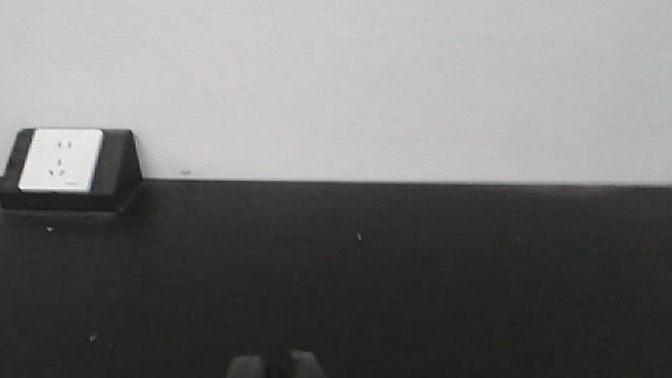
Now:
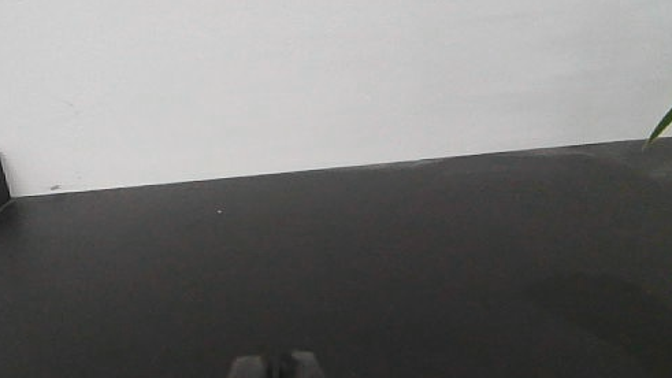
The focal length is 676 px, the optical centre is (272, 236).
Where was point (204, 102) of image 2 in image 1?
[352, 101]
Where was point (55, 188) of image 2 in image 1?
[186, 173]
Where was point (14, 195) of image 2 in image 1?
[145, 176]
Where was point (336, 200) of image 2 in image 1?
[490, 239]
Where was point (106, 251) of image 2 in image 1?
[240, 280]
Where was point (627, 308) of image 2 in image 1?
out of view
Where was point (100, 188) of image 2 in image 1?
[231, 177]
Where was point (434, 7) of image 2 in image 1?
[643, 17]
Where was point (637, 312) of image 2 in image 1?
out of view
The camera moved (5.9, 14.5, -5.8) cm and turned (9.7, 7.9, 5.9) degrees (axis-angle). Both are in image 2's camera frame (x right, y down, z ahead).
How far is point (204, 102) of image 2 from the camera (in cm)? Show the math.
Same point in image 1: (352, 101)
Lens distortion: small
Corrected for the turn = (352, 101) rotated by (-9.7, -7.9, -5.9) degrees = (250, 215)
Disparity in y = 215 − 102 = 113 px
Pixels from centre = 215 − 236 = -21 px
Depth = (focal length × move down − pixels from centre × move ahead) / disparity = (676 × 14.5 − (-21) × (-5.8)) / 113 = (9802 − 121.8) / 113 = 9680.2 / 113 = 85.7 cm
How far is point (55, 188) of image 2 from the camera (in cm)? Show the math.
Same point in image 1: (186, 173)
Lens distortion: small
Corrected for the turn = (186, 173) rotated by (-9.7, -7.9, -5.9) degrees = (89, 302)
Disparity in y = 302 − 188 = 114 px
Pixels from centre = 302 − 236 = 66 px
Depth = (focal length × move down − pixels from centre × move ahead) / disparity = (676 × 14.5 − 66 × (-5.8)) / 114 = (9802 − (-382.8)) / 114 = 10184.8 / 114 = 89.3 cm
